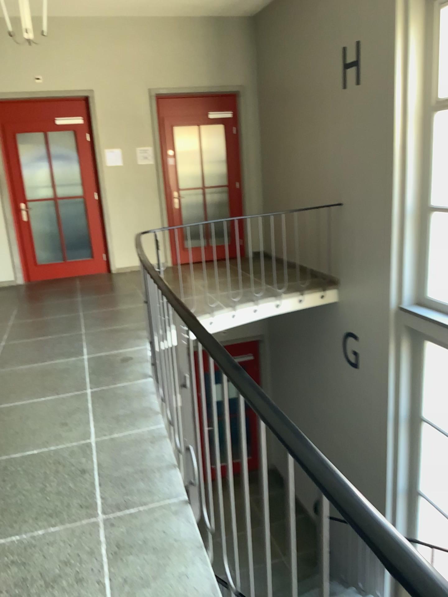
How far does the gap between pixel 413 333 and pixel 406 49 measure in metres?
2.47

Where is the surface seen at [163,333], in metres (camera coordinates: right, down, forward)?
(-0.27, 0.16, 2.23)

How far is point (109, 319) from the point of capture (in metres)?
4.93

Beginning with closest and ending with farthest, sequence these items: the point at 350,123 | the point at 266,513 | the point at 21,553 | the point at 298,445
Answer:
the point at 298,445 < the point at 266,513 < the point at 21,553 < the point at 350,123

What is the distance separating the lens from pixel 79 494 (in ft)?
7.50

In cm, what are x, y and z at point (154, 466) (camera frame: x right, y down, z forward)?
(-35, 84, 246)

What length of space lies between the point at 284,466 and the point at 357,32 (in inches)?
186

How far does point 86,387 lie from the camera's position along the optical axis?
3430mm

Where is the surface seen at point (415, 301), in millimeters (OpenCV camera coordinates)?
(1795, 39, 4723)

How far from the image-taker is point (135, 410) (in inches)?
120

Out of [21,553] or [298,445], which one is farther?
[21,553]

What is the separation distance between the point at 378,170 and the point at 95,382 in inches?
124

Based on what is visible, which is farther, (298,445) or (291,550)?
(291,550)

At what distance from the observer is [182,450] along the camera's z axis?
226 centimetres

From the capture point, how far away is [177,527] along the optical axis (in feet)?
6.71

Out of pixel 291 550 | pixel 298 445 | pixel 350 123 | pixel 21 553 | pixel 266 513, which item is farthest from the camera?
pixel 350 123

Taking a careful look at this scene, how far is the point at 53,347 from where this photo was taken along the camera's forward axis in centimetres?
425

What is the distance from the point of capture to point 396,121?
4.36 m

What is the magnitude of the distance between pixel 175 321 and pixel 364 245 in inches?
133

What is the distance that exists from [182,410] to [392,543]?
1527 mm

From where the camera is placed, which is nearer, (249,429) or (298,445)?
(298,445)

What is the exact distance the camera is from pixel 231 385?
1.32 metres

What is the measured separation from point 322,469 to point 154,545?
1.38 metres
